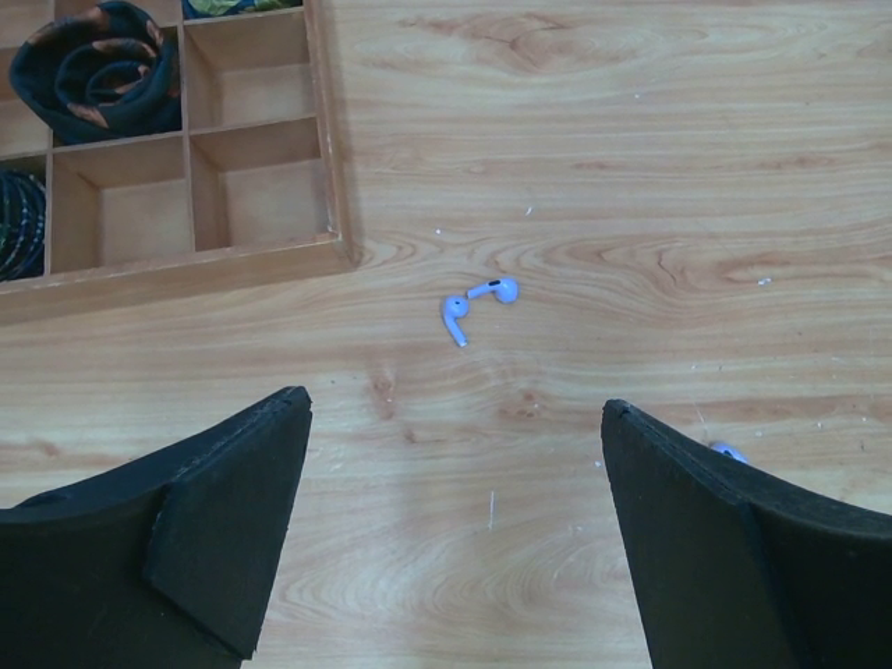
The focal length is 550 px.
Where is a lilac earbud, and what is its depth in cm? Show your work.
Location: (456, 307)
Opposite edges: (455, 296), (455, 339)
Span in pixels = 339 - 296 = 43 px
True span ≈ 2.8 cm
Depth = focal length × true span / span in pixels = 550 × 2.8 / 43 = 35.8 cm
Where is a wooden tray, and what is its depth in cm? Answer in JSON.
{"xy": [227, 202], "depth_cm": 37.5}
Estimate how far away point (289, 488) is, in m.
0.133
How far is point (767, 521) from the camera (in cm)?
6.9
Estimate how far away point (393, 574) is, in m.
0.318
